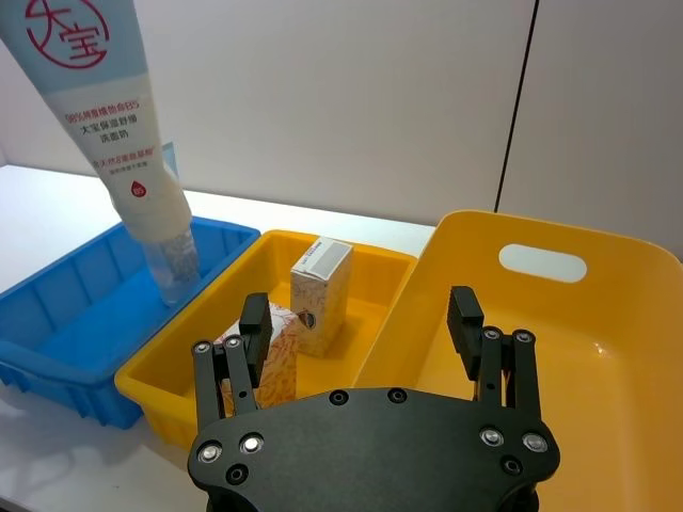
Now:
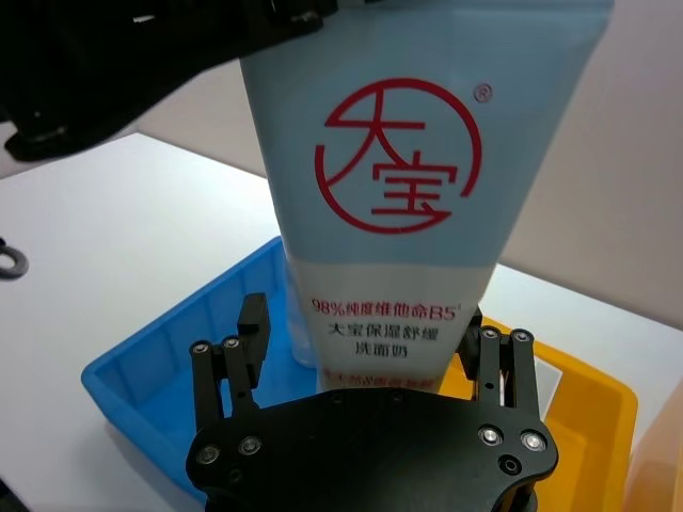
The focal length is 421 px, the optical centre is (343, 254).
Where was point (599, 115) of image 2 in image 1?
[373, 78]
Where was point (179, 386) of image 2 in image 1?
[57, 341]
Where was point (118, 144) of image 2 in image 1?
out of view
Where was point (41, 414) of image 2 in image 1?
out of view
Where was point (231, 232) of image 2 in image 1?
[103, 226]
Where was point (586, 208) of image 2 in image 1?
[387, 152]
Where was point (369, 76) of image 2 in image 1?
out of view
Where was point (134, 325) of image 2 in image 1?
hidden
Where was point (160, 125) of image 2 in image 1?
[25, 151]
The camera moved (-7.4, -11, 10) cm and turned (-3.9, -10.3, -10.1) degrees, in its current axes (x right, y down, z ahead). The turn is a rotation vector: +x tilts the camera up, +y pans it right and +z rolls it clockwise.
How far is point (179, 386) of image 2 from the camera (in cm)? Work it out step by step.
Same point in image 1: (57, 341)
Lens distortion: small
Without the rotation = (57, 341) rotated by (3.9, 10.3, 10.1) degrees = (151, 265)
Disparity in y = 265 - 386 = -121 px
Pixels from centre = 265 - 254 = 11 px
Depth = (focal length × move down - pixels from centre × move ahead) / disparity = (421 × (-11) - 11 × 10) / (-121) = (-4631 - 110) / (-121) = -4741 / (-121) = 39.2 cm
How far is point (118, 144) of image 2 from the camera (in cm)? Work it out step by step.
Same point in image 1: out of view, so can't triangulate
Depth ≈ 78.7 cm
